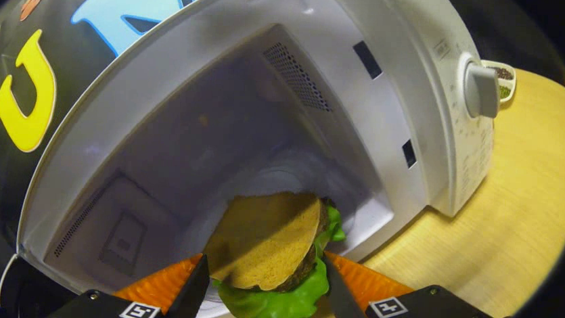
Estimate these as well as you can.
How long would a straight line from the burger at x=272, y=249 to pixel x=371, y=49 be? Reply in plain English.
Somewhere around 14.0 centimetres.
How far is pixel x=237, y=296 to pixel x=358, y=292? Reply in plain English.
~7.0 centimetres
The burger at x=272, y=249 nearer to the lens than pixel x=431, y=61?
no
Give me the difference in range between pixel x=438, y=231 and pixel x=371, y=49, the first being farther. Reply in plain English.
4.6 centimetres.
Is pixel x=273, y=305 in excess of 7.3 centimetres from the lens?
yes
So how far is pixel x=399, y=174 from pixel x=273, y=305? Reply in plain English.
Looks like 12.4 centimetres.
